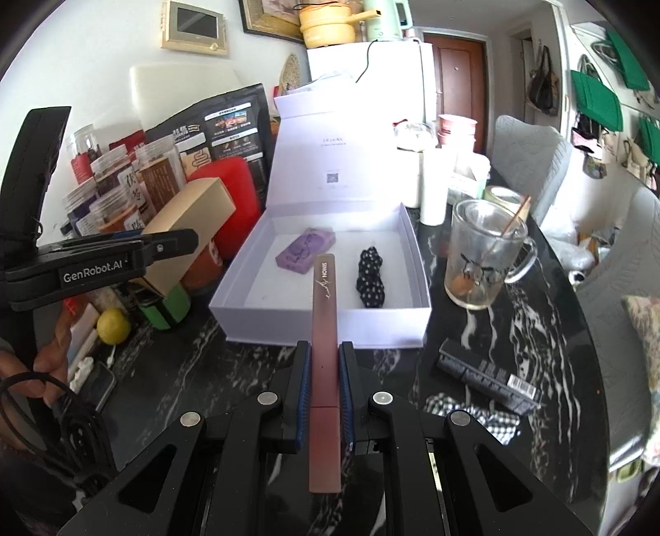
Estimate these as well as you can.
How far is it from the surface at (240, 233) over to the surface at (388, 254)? 8.9 inches
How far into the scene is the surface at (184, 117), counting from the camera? 13.2 inches
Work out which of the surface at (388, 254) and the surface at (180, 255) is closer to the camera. The surface at (180, 255)
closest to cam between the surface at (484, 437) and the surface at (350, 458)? The surface at (484, 437)
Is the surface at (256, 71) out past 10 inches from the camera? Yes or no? Yes
